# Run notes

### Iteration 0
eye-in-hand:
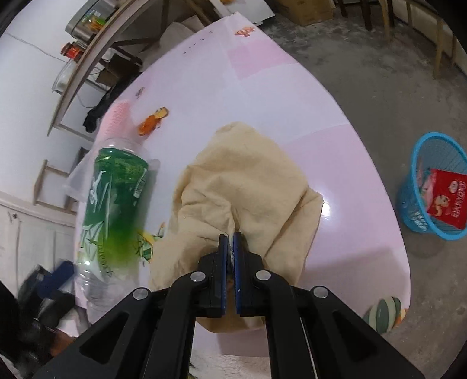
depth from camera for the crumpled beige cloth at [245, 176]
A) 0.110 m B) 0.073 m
A) 0.110 m


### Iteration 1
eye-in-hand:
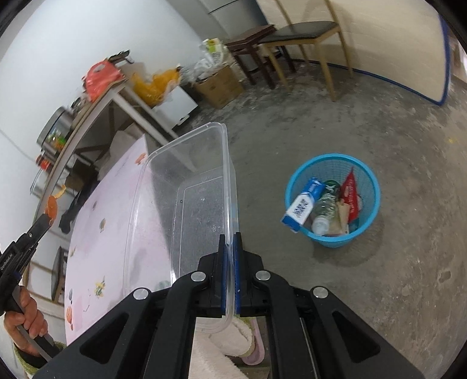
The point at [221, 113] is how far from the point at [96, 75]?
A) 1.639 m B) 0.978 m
B) 0.978 m

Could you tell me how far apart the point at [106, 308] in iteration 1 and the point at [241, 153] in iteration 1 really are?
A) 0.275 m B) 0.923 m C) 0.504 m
B) 0.923 m

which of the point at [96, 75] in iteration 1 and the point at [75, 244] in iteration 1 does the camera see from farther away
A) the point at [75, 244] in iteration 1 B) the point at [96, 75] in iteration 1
B) the point at [96, 75] in iteration 1

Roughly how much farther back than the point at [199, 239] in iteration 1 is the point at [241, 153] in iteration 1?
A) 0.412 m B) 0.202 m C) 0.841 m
C) 0.841 m

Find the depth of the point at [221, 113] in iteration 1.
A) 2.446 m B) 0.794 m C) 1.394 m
C) 1.394 m

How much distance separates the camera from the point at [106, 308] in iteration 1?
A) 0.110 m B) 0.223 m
B) 0.223 m

